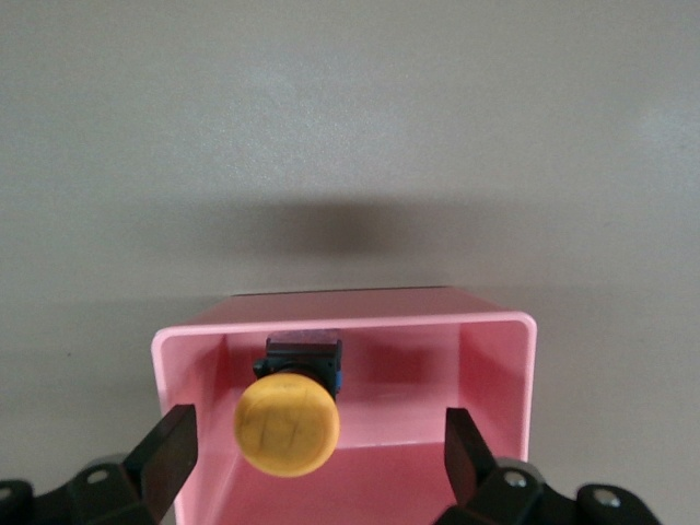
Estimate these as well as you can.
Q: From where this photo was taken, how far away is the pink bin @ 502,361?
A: approx. 183 mm
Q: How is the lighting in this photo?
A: The lighting is soft and somewhat dim, with faint shadows on the grey surface.
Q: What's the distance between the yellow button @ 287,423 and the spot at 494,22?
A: approx. 206 mm
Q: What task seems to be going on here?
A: The gripper seems to be either placing an object in a container or reaching in to pick it up.
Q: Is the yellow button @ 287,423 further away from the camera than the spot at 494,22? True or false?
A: false
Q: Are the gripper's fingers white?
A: No, they are black.
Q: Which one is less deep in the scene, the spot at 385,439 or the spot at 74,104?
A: the spot at 74,104
